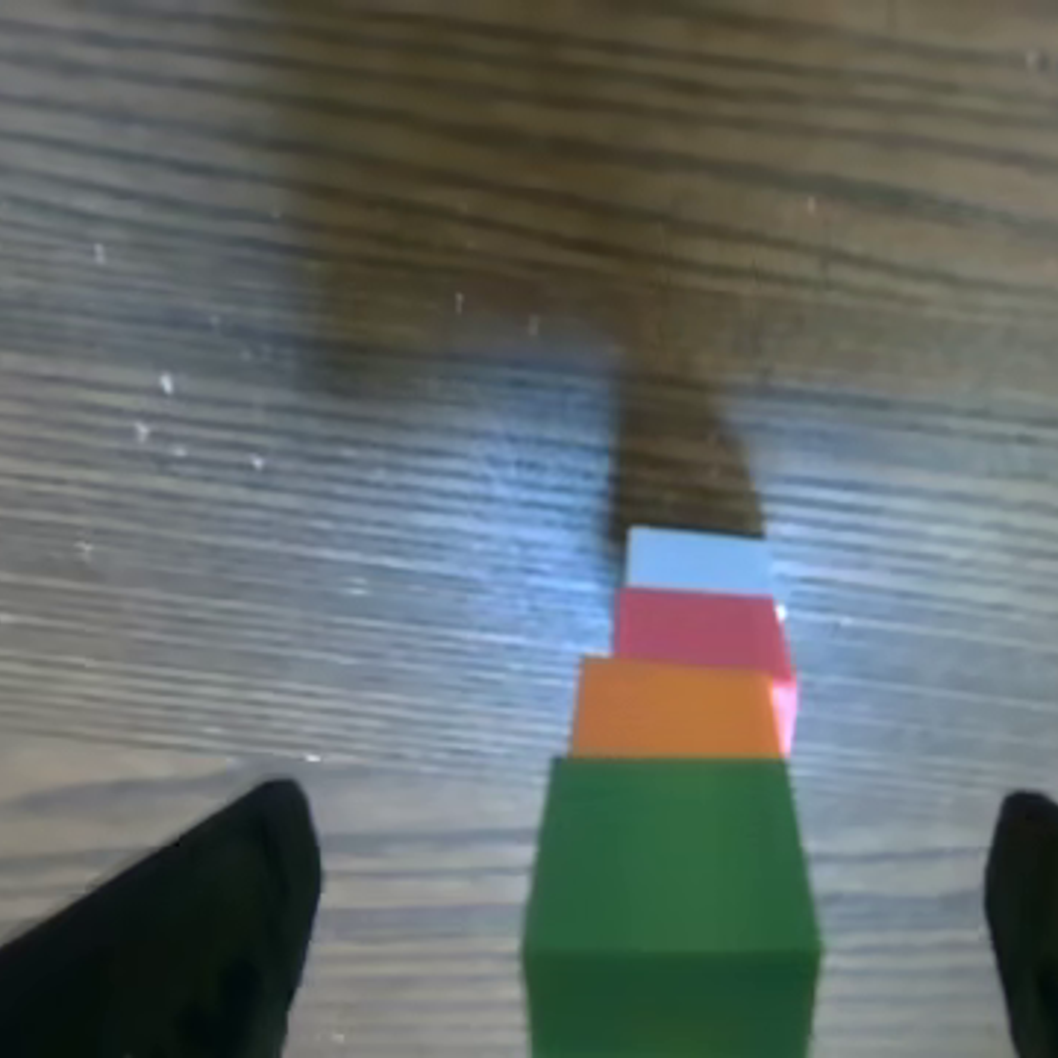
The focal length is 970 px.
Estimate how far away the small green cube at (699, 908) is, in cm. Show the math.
Actual span ≈ 2.5 cm
Opposite edges: (530, 908), (812, 908)
Span in the image = 812 - 530 = 282 px
Distance = focal length × actual span / span in the image = 970 × 2.5 / 282 = 8.6 cm
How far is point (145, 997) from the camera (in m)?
0.070
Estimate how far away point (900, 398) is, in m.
0.168
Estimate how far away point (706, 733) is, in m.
0.110
